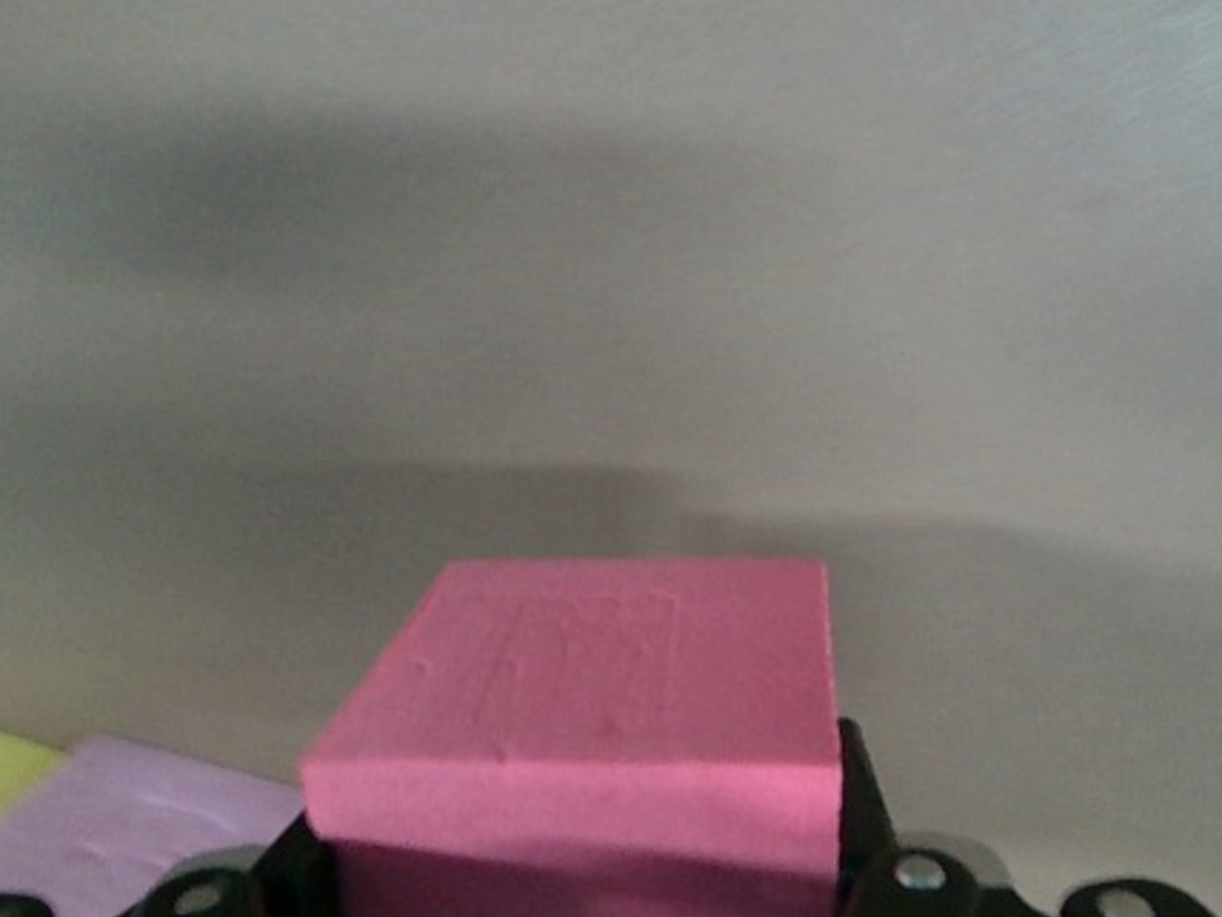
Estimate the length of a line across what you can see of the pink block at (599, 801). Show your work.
True size ≈ 5.5 cm
Opposite edges: (306, 801), (837, 801)
Size in the image = 837 - 306 = 531 px
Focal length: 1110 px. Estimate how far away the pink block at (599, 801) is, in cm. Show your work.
Distance = focal length × true size / size in the image = 1110 × 5.5 / 531 = 11.5 cm
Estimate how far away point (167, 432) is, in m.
0.248
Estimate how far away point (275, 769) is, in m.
0.265
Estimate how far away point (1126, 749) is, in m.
0.231
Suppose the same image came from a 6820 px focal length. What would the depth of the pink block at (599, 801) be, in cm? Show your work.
Distance = focal length × true size / size in the image = 6820 × 5.5 / 531 = 70.6 cm
